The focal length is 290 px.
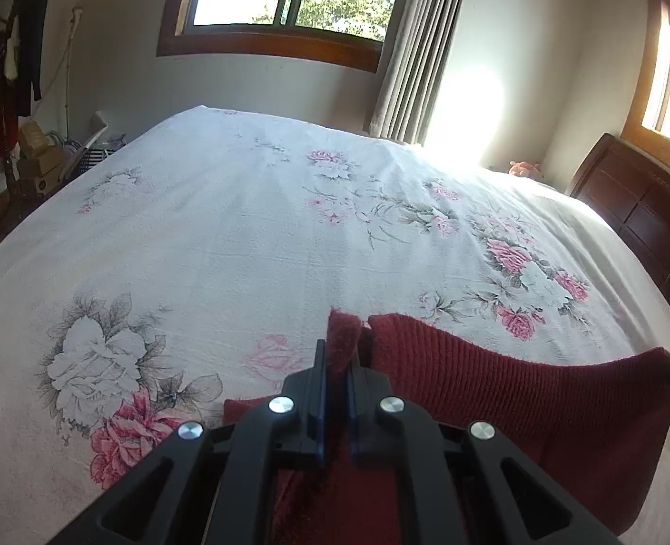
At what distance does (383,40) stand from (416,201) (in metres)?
1.23

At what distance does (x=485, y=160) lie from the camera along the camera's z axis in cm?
159.0

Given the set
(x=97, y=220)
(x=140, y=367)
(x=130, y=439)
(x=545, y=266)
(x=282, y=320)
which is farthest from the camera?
(x=545, y=266)

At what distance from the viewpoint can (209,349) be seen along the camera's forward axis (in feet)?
0.99

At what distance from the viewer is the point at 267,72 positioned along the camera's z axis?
135.7 centimetres

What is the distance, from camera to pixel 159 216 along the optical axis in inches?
18.49

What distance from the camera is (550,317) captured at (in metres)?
0.47

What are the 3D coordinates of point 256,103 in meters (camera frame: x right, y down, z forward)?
(-0.459, -0.987, 1.464)

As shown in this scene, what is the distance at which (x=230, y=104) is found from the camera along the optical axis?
4.756ft

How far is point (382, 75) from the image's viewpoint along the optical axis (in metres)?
1.28

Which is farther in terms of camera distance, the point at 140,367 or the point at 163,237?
the point at 163,237

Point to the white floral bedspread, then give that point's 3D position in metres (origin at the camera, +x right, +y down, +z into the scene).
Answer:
(239, 251), at (-0.155, -0.034, 0.455)

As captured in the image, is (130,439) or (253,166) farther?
(253,166)

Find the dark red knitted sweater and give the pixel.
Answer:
[500, 394]

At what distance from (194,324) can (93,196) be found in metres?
0.46

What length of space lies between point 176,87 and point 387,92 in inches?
49.70

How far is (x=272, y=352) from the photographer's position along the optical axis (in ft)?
1.08

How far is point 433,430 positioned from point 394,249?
510 mm

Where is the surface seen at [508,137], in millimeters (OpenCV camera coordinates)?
(1123, -880, 1504)
